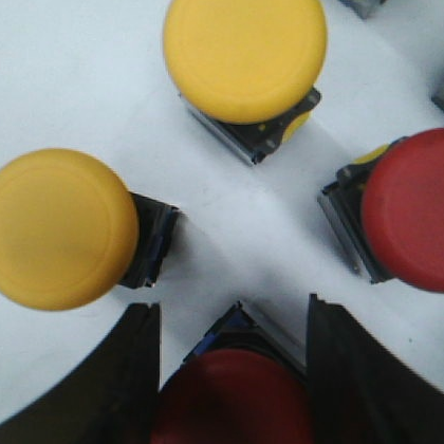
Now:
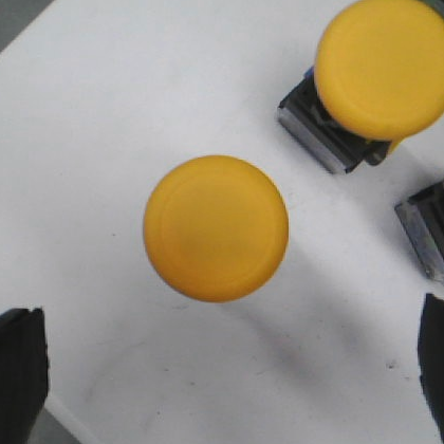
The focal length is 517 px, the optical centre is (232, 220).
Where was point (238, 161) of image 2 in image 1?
[79, 152]
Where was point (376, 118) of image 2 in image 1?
[226, 97]
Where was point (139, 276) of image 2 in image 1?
hidden
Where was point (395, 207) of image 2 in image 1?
[318, 199]
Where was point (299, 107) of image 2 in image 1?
hidden
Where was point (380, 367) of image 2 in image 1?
hidden
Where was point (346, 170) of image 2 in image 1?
[253, 161]
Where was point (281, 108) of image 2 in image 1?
[180, 96]
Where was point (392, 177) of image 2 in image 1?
[315, 166]
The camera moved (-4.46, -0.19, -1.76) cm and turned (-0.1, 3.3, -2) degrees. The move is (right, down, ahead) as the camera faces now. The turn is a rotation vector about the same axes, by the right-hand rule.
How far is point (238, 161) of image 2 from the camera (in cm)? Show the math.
In image 1: (79, 152)
Lens distortion: small
With the camera's turn undone = (79, 152) rotated by (0.1, -3.3, 2) degrees = (49, 144)
Parallax in x = 49 - 238 = -189 px
Pixels from centre = 49 - 232 = -183 px
Depth = (focal length · move right - pixels from centre · move ahead) / parallax = (517 · (-4.46) - (-183) · (-1.76)) / (-189) = (-2305.82 - 322.08) / (-189) = -2627.9 / (-189) = 13.9 cm
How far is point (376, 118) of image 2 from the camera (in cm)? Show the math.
In image 1: (226, 97)
Lens distortion: small
With the camera's turn undone = (226, 97) rotated by (0.1, -3.3, 2) degrees = (200, 95)
Parallax in x = 200 - 376 = -176 px
Pixels from centre = 200 - 232 = -32 px
Depth = (focal length · move right - pixels from centre · move ahead) / parallax = (517 · (-4.46) - (-32) · (-1.76)) / (-176) = (-2305.82 - 56.32) / (-176) = -2362.14 / (-176) = 13.4 cm
